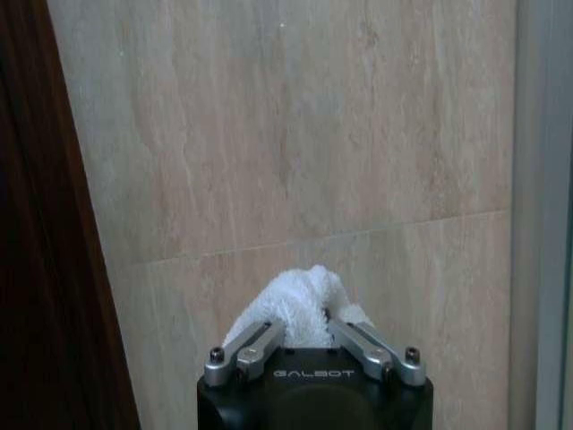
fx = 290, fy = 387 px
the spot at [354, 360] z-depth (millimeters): 138
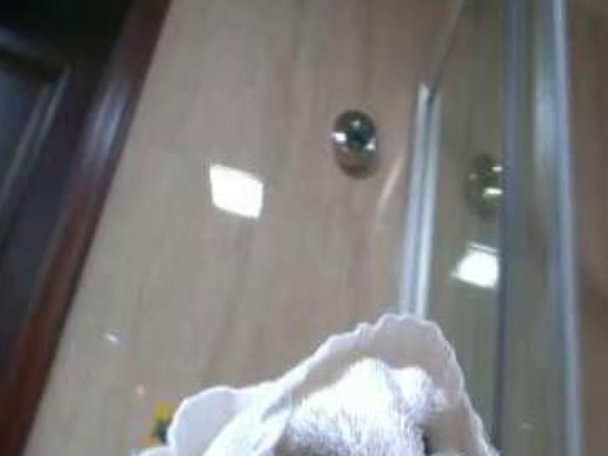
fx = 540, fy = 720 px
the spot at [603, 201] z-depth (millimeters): 1042
